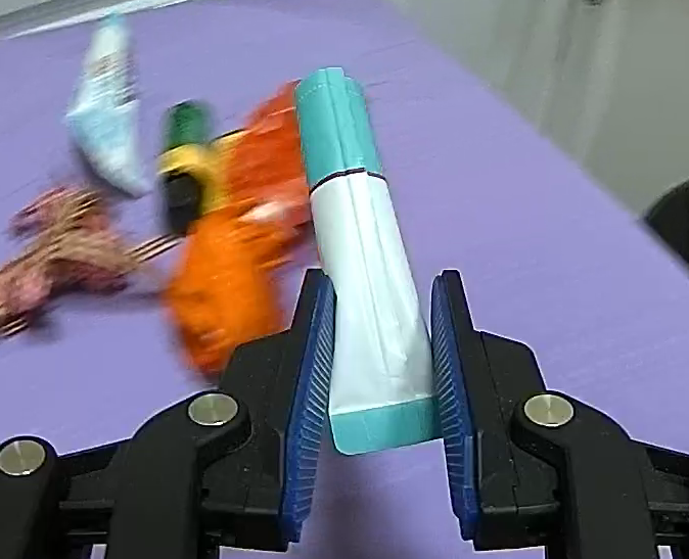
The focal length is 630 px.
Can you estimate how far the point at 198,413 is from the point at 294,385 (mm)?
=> 16 mm
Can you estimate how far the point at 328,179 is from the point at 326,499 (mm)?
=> 107 mm
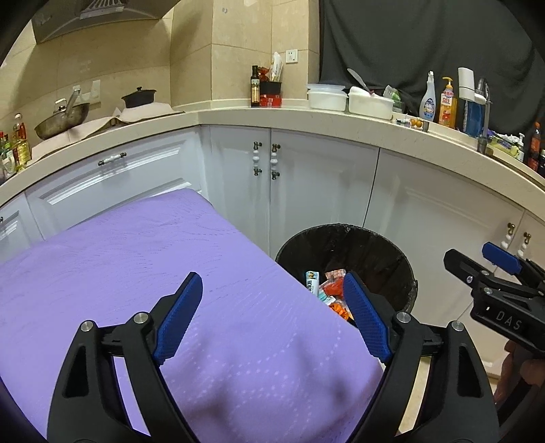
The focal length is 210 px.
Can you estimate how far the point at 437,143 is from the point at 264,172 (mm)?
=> 544 mm
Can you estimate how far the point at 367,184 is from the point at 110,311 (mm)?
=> 585 mm
